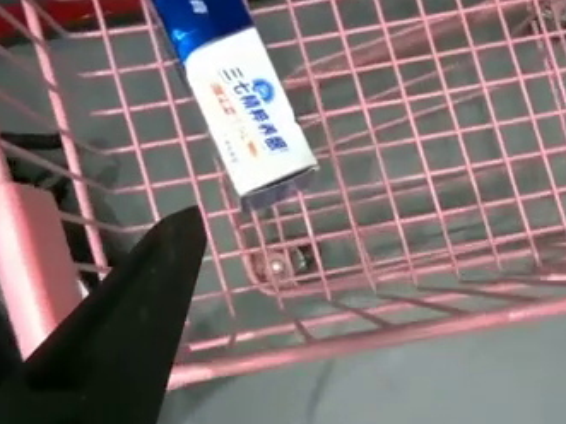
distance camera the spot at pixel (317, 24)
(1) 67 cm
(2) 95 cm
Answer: 2
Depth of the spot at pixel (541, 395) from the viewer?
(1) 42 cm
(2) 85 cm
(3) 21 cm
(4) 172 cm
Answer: 2
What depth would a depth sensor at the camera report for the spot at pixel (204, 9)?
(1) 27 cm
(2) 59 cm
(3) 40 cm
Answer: 1
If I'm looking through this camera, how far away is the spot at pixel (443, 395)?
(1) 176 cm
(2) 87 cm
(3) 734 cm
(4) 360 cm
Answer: 2
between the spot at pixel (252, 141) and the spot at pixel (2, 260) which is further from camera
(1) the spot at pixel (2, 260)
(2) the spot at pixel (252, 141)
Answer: 2
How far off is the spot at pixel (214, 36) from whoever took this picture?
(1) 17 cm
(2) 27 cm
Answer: 2
